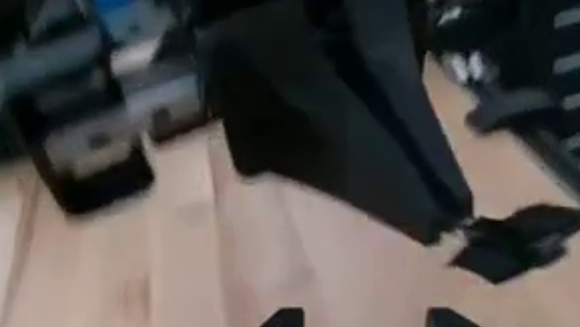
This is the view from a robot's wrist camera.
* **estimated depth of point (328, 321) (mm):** 317
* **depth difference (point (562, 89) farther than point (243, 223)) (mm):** 215
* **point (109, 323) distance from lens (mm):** 355
